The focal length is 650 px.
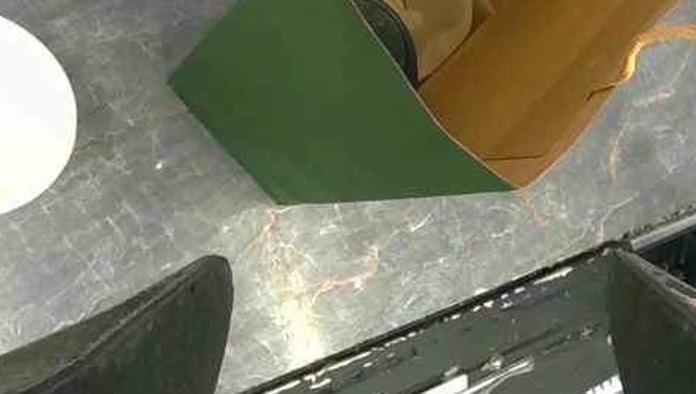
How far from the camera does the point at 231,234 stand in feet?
1.480

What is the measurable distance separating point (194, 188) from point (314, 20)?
0.781 feet

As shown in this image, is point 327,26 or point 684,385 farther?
point 327,26

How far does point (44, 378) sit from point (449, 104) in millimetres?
320

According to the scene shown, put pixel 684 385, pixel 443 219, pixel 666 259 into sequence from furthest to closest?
pixel 666 259
pixel 443 219
pixel 684 385

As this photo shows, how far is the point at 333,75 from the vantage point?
24.5 centimetres

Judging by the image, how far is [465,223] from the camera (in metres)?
0.523

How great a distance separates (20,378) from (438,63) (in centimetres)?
42.0

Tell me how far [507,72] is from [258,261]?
0.215m

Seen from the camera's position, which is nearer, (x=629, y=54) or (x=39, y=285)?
(x=629, y=54)

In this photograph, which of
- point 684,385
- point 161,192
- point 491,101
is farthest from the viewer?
point 161,192

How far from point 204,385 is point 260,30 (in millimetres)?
171

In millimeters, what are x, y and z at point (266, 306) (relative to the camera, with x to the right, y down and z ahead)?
(-55, 75, 457)

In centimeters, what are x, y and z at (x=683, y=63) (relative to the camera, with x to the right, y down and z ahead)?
(34.8, -13.9, 63.5)

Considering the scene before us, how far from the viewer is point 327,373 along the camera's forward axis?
18.58 inches

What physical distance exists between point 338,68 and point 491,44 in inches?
8.41

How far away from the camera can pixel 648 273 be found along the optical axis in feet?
0.390

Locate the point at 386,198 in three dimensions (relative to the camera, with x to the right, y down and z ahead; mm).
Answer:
(18, 1, 299)

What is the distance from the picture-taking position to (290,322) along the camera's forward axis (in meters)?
0.464

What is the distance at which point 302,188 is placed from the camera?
1.259 feet

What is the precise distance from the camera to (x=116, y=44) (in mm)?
428

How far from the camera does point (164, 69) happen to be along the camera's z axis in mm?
438

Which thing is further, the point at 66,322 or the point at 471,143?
the point at 66,322
